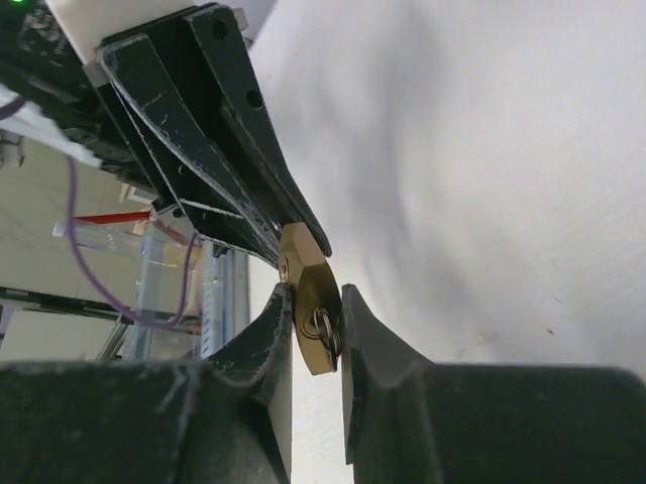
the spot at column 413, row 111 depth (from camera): 0.239 metres.
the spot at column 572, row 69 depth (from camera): 0.161 metres.
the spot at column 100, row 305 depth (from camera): 2.374 metres.
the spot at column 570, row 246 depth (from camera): 0.144 metres.
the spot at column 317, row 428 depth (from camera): 0.236 metres.
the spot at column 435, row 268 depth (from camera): 0.194 metres.
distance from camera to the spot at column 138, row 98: 0.160 metres.
